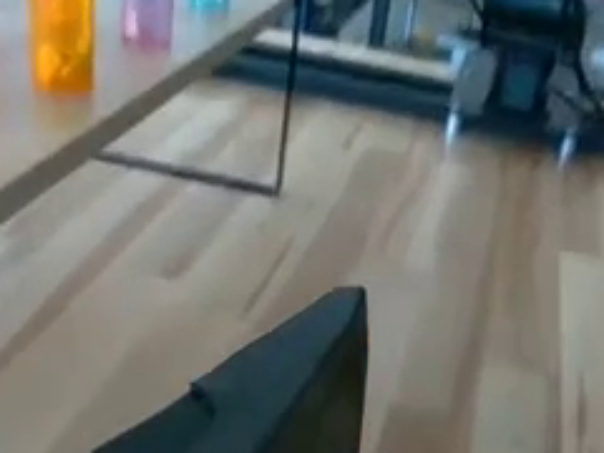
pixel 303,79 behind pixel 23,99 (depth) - 45.6 cm
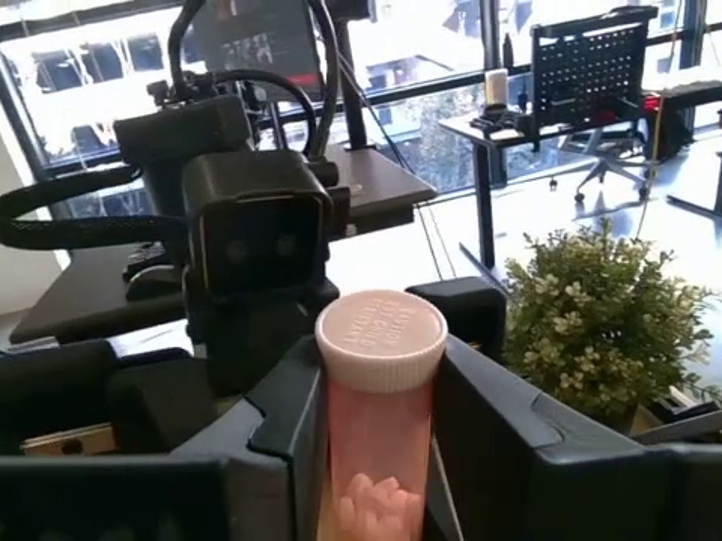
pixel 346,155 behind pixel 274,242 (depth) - 107.5 cm
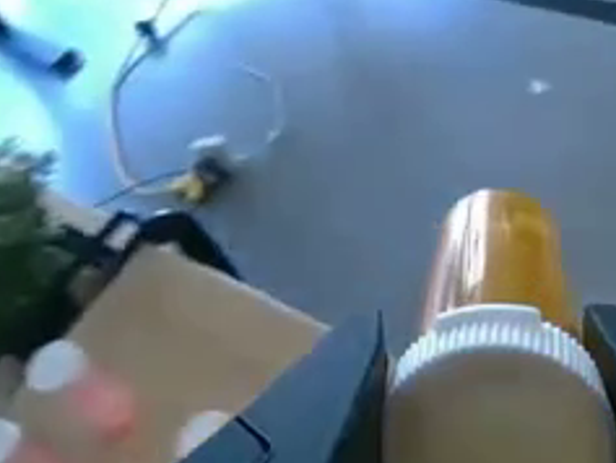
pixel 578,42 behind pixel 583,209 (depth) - 28.3 cm
